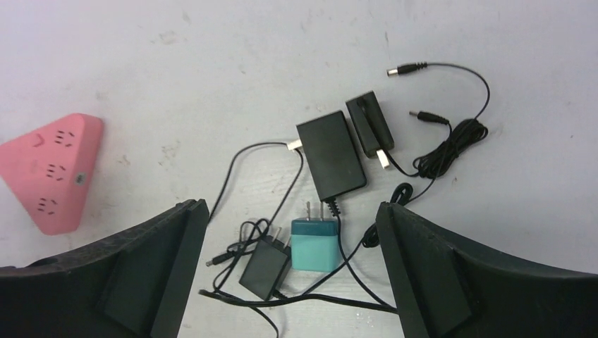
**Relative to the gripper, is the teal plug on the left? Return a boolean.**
false

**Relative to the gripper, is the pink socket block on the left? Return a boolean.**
true

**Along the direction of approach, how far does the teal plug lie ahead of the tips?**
1.9in

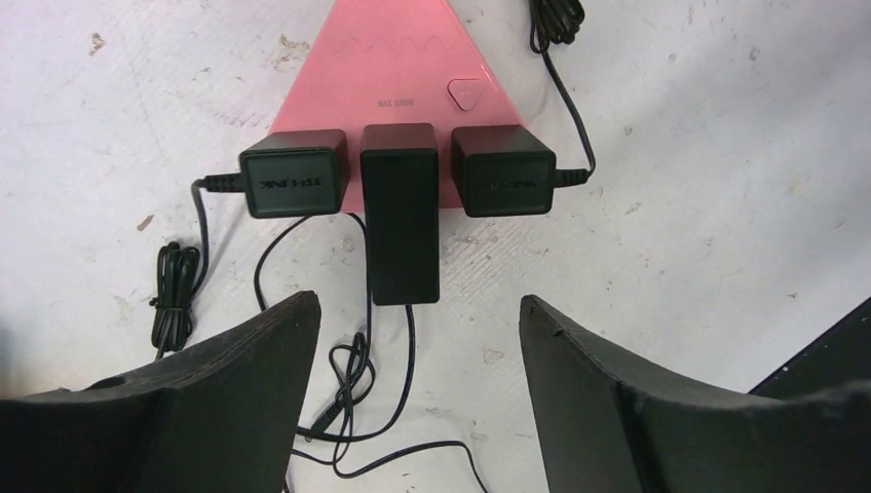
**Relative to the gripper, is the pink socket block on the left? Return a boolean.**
true

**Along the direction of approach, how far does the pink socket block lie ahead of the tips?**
4.0in

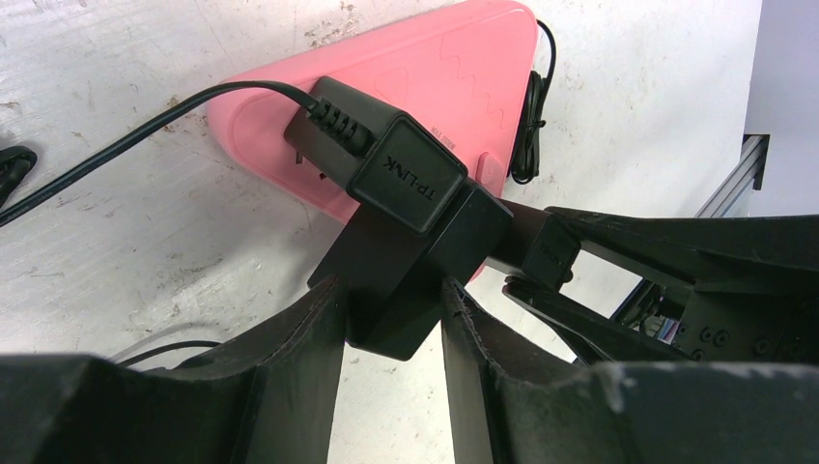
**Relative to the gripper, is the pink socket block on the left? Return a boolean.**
false

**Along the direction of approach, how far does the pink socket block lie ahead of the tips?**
2.8in

